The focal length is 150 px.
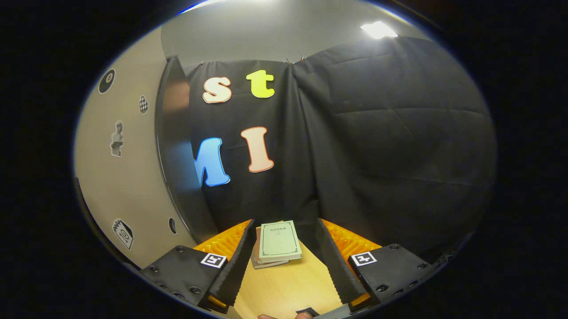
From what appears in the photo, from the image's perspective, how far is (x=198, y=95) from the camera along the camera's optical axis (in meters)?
0.655

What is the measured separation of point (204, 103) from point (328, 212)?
3.591ft

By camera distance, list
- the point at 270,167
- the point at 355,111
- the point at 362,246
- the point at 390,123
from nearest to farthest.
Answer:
the point at 362,246 → the point at 390,123 → the point at 355,111 → the point at 270,167

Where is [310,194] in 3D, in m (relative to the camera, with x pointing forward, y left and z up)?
(0.969, -0.181, -0.251)

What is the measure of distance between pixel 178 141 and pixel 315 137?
0.735m

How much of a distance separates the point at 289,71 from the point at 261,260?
143.3 centimetres

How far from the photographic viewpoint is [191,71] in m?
0.596

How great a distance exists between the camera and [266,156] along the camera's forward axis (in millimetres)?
927

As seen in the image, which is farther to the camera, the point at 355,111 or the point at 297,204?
the point at 297,204

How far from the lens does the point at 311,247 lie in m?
1.016

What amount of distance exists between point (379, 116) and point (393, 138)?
13.9 cm

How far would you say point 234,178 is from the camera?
2.687 feet

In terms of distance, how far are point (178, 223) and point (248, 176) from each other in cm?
62.7

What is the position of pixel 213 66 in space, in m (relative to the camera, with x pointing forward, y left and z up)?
(0.682, 0.506, 0.778)

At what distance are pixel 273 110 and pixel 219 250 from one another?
38.82 inches

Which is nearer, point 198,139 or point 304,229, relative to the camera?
point 198,139

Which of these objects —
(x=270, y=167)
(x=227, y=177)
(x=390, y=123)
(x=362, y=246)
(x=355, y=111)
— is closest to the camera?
(x=362, y=246)

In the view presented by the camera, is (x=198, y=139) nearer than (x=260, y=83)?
Yes

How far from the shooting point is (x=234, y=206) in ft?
2.702

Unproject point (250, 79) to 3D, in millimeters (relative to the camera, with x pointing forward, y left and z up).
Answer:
(842, 247, 680)

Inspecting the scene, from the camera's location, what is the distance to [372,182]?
62.0 cm

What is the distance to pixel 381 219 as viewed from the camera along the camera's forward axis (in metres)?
0.570

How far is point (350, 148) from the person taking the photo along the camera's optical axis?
702 millimetres
